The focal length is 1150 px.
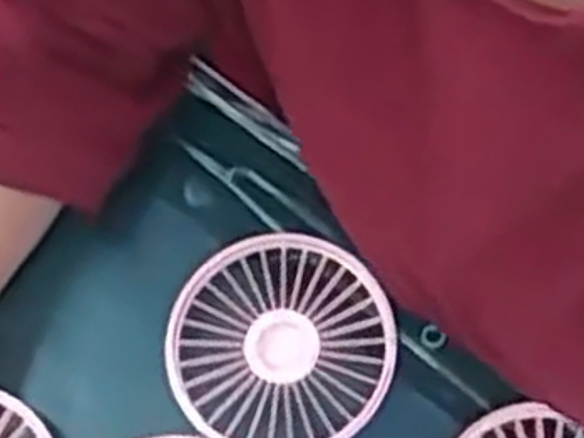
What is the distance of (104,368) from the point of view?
454mm

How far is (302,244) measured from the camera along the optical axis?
46.4 cm

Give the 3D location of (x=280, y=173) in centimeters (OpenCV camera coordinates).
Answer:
(-0.5, -1.9, 48.6)

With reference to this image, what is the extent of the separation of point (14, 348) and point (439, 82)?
245 millimetres

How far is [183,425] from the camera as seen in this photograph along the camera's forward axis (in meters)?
0.44

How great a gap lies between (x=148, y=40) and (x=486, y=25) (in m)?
0.21

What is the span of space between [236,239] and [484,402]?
4.67 inches

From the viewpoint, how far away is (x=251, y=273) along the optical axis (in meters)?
0.47

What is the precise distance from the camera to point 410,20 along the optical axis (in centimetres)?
28.6

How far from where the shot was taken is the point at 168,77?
0.48 metres

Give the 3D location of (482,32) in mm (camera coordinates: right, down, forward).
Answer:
(45, -44, 269)

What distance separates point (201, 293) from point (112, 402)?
5.5 cm

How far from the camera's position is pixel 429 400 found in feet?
1.47

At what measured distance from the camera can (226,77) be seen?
49.9cm

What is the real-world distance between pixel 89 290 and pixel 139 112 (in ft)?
0.25

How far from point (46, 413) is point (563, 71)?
0.27 m

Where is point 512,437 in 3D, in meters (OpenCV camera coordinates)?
(0.084, 0.083, 0.432)

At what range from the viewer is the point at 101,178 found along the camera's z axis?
0.46 metres
